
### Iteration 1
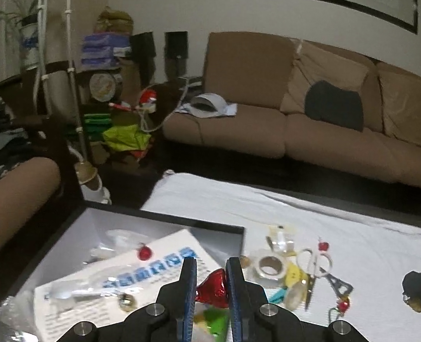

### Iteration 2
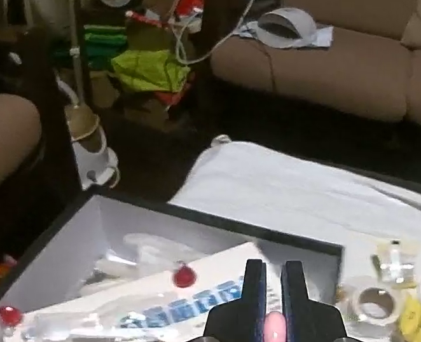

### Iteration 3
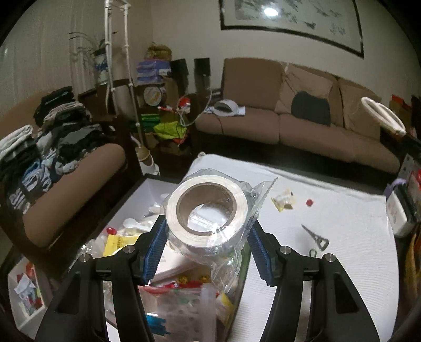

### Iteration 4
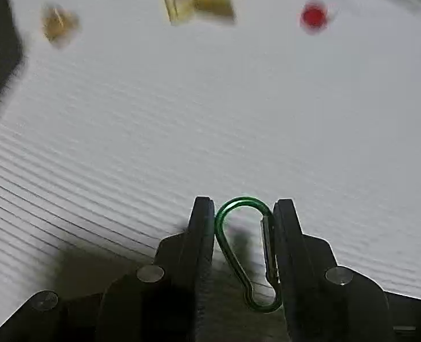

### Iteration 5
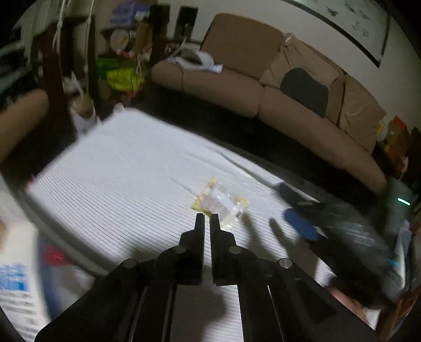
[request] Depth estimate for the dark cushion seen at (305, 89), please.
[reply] Approximately 84.4 centimeters.
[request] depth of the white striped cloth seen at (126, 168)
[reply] Its depth is about 23.6 centimeters.
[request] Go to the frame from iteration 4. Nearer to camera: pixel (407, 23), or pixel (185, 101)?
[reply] Pixel (185, 101) is the nearer one.
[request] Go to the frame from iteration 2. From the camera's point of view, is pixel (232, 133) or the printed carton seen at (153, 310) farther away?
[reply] I'd go with pixel (232, 133).
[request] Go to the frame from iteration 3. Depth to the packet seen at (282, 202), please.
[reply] 43.1 centimeters or so.
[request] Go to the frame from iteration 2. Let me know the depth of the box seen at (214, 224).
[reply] It's about 39.4 centimeters away.
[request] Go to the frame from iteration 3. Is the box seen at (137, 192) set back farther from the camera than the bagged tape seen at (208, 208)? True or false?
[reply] True
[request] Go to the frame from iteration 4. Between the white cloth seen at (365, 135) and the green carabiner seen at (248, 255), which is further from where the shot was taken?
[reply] Probably the white cloth.
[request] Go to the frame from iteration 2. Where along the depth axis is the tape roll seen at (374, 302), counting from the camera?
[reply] Close to 40.5 centimeters.
